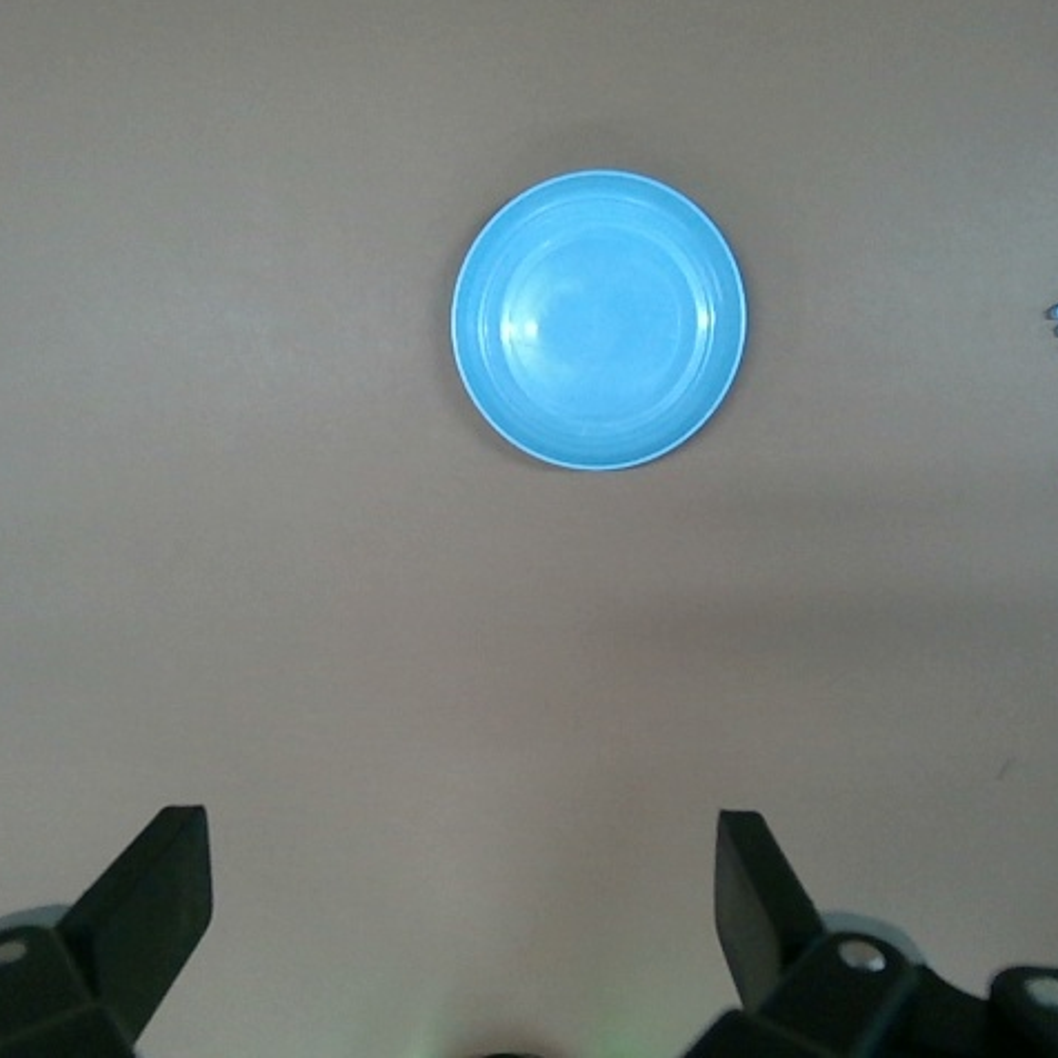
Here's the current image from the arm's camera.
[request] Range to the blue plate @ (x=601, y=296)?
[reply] 60.0 cm
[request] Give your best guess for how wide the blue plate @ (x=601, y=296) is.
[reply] 19.9 cm
